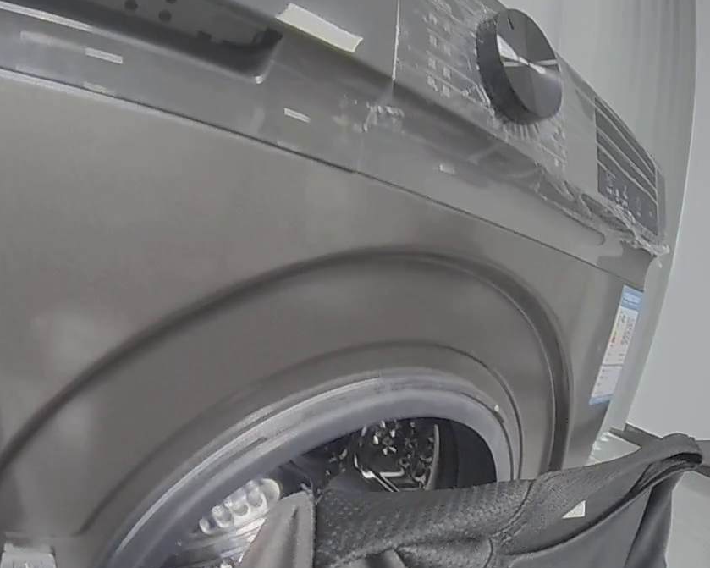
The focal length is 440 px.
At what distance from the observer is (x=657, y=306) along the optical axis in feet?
6.859

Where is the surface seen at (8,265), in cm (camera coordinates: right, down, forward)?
(-10.7, -0.5, 11.2)

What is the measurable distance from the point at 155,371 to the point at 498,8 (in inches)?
9.67

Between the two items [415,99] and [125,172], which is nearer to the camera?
[125,172]

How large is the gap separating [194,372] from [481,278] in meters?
0.163

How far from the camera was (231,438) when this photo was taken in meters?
0.180

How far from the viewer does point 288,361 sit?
19.1 cm

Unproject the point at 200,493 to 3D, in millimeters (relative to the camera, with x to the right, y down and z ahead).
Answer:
(-65, 91, 172)

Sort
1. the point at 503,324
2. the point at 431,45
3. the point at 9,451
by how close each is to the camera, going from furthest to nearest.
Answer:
the point at 503,324 > the point at 431,45 > the point at 9,451

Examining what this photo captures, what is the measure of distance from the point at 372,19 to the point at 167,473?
0.204m

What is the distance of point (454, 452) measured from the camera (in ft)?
1.145

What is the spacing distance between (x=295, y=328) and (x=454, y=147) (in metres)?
0.110

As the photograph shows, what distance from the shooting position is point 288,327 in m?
0.186

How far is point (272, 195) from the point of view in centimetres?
15.7

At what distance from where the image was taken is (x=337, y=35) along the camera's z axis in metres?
0.146

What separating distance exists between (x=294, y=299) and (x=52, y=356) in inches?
3.80

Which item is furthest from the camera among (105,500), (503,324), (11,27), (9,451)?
(503,324)

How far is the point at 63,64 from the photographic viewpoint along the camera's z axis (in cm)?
10.6

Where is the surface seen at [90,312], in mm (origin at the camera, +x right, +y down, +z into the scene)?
(-88, 10, 130)

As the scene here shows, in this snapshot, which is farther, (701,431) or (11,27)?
(701,431)

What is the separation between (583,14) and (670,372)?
1.841 metres

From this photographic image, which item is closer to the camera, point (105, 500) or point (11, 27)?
point (11, 27)

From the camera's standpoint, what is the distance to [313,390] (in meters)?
0.201
